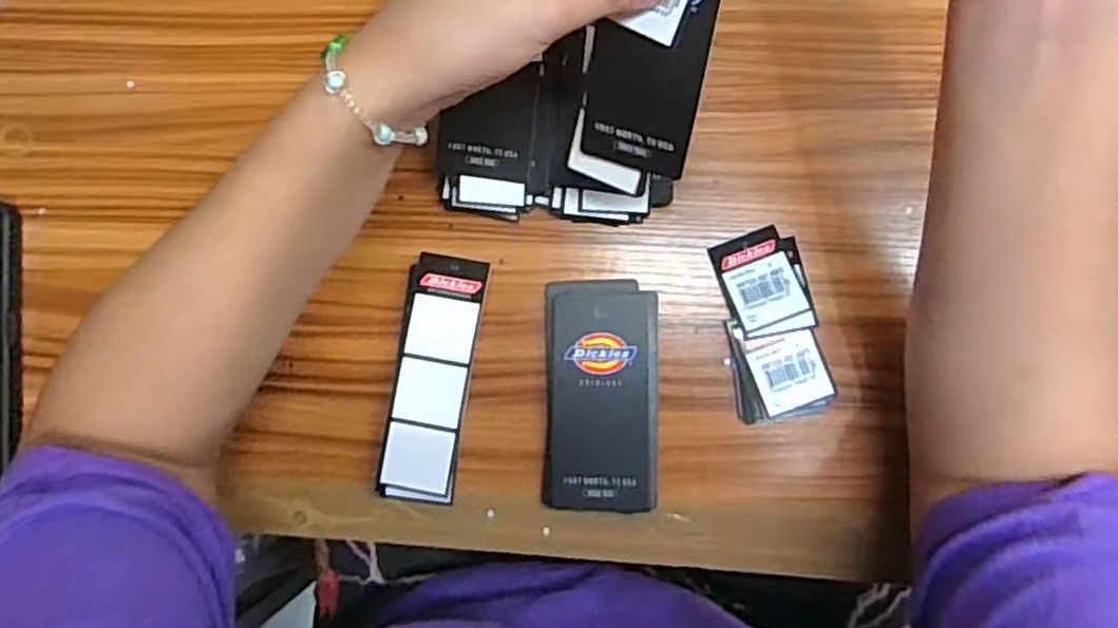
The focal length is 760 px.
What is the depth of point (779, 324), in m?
0.384
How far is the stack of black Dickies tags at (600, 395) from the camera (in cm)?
39.2
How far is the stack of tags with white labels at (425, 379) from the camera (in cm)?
39.7
